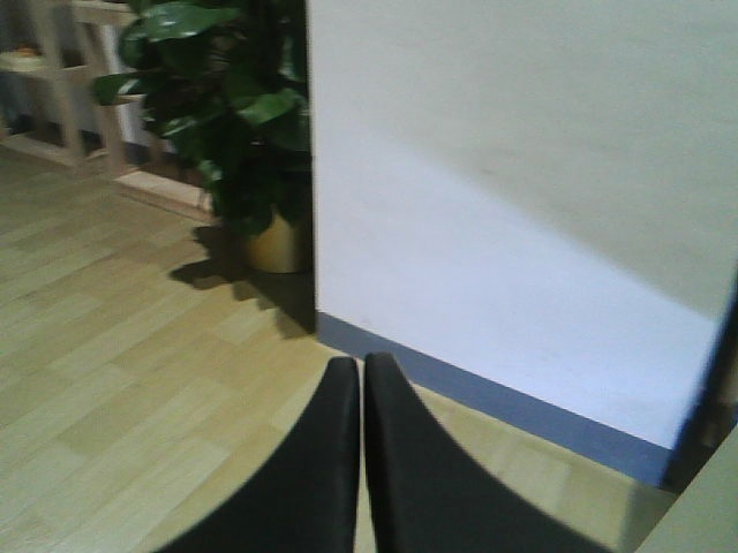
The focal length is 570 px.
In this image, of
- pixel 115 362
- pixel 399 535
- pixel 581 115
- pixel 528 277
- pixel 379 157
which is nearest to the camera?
pixel 399 535

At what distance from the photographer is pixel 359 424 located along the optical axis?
3.67 inches

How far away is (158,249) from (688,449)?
1.754 metres

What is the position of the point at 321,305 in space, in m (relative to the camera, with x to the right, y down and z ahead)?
(-0.099, 0.148, 1.588)

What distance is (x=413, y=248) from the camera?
133.2 cm

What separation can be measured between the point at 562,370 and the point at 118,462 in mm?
983

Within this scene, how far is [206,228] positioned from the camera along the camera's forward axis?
7.476ft

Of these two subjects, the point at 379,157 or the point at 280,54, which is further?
the point at 280,54

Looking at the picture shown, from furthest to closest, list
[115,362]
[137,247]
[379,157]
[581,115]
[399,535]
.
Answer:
[137,247] > [115,362] > [379,157] > [581,115] > [399,535]

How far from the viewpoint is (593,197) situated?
106.2cm

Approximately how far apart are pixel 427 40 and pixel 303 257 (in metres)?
0.980

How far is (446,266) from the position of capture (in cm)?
130.0

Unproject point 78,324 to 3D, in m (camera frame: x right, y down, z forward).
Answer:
(-0.823, 0.212, 1.710)

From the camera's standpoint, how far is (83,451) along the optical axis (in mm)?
1289

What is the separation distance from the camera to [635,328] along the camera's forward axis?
3.659 ft

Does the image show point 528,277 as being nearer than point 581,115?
No

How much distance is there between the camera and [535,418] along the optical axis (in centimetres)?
133.0

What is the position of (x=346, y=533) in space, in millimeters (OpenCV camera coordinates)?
(-1, 30, 61)

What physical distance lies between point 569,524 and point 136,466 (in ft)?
2.983

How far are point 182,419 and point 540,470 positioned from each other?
82.8 centimetres

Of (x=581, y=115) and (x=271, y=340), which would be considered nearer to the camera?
(x=581, y=115)

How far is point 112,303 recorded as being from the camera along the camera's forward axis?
1.808 meters

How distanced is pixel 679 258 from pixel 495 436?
1.898ft
